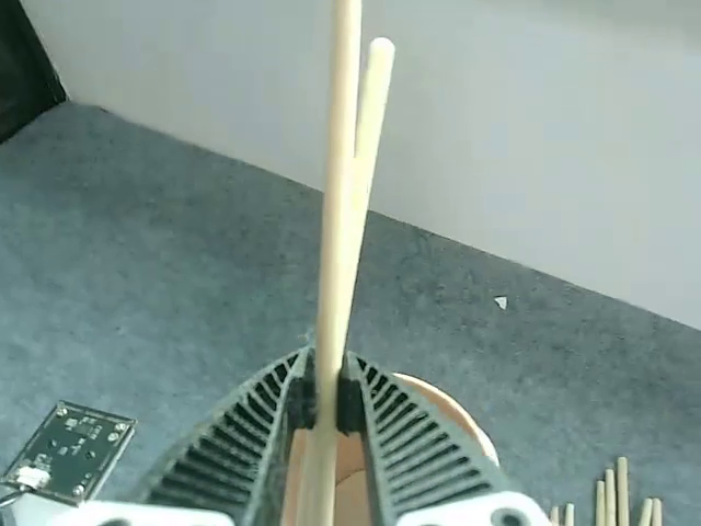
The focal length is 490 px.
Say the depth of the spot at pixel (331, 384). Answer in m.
0.123 meters, roughly.

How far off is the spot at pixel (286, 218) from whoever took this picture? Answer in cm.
53.2 centimeters or so.

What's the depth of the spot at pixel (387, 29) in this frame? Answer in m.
It's 0.371 meters away.

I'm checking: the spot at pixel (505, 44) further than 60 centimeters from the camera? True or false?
false

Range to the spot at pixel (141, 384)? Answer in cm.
Depth: 40.1 centimeters.

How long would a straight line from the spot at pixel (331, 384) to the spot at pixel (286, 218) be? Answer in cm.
The distance is about 42.3 centimeters.

